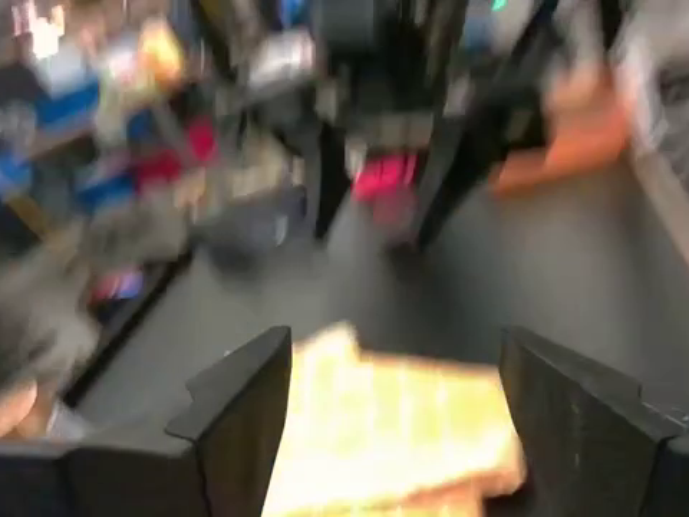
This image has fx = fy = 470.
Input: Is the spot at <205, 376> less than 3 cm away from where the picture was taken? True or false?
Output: False.
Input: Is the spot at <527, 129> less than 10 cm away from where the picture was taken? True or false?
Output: False.
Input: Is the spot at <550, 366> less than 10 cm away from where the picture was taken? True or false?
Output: True.
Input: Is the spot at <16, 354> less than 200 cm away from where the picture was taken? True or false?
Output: False.
